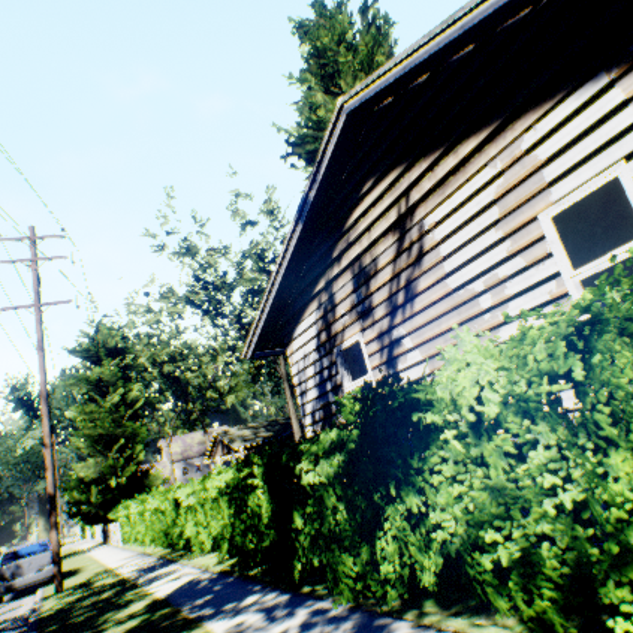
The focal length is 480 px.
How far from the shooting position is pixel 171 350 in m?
63.9

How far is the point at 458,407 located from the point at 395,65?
4.60m

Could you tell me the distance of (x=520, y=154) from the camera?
17.0 feet

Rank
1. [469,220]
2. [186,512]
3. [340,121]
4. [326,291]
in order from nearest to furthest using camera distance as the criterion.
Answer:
[469,220], [340,121], [326,291], [186,512]

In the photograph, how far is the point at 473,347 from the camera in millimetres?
3901

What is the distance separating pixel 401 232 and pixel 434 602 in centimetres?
478

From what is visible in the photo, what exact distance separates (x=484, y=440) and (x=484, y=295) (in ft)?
8.27

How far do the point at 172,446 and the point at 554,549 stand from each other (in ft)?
280

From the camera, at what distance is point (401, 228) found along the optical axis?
7.16 meters

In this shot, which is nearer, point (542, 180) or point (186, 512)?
point (542, 180)

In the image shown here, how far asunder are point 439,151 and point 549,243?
7.14 feet

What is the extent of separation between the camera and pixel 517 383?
3.45 metres

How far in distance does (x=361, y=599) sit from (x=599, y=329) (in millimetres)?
4226

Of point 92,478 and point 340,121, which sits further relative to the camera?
point 92,478

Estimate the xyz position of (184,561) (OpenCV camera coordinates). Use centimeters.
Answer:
(-341, 647, 1344)

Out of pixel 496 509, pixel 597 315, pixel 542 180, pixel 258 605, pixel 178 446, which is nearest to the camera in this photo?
pixel 597 315

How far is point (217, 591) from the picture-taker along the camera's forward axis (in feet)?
27.8

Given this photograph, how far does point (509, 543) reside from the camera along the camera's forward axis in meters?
3.51

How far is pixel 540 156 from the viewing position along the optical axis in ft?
16.2

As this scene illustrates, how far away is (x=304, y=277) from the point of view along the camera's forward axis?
33.2 ft

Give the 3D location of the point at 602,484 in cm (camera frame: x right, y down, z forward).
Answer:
(180, 105, 288)

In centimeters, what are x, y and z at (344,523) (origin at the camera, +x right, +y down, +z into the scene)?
(35, 234, 555)

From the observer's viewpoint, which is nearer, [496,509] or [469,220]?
[496,509]
